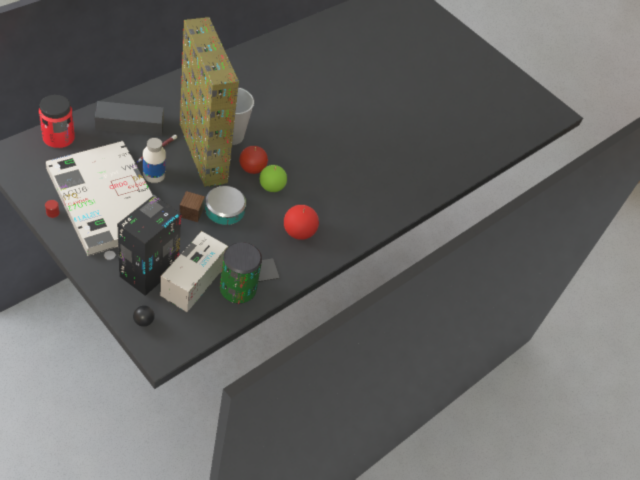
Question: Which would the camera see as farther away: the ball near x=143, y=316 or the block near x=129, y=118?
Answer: block

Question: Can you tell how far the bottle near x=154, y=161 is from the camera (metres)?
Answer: 1.76

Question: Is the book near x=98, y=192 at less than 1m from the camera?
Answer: No.

